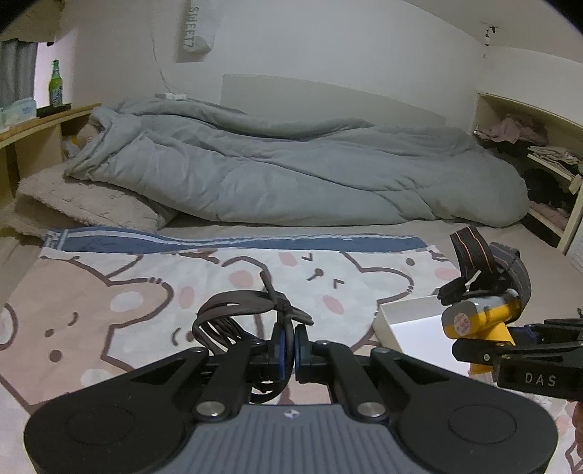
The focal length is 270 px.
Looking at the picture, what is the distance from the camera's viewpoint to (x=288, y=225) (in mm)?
698

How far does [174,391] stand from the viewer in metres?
0.065

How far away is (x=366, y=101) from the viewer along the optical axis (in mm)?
1028

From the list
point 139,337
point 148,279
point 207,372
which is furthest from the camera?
point 148,279

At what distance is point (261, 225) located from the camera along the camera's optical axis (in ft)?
2.290

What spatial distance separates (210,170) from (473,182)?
37.68 inches

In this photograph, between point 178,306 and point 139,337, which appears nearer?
point 139,337

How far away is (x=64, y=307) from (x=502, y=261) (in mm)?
590

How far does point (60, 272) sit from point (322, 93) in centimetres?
112.2

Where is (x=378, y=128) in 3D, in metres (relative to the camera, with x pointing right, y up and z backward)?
(0.358, 0.563, -0.972)

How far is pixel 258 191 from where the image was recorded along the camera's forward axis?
26.17 inches

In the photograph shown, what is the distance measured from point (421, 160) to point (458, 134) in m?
0.426

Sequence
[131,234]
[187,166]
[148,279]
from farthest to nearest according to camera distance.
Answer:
1. [187,166]
2. [131,234]
3. [148,279]

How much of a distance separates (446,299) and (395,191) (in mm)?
655

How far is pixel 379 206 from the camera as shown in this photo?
74.8cm

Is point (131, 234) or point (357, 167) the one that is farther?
point (357, 167)

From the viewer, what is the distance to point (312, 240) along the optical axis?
61.8 cm

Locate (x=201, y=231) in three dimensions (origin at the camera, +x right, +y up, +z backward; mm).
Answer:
(-222, 87, -650)

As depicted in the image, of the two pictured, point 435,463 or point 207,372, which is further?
point 207,372

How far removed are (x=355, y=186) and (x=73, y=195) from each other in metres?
0.731

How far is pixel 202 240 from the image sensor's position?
0.599 metres

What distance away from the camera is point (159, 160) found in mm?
555

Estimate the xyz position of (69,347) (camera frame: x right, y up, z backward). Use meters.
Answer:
(-0.337, -0.123, -0.297)
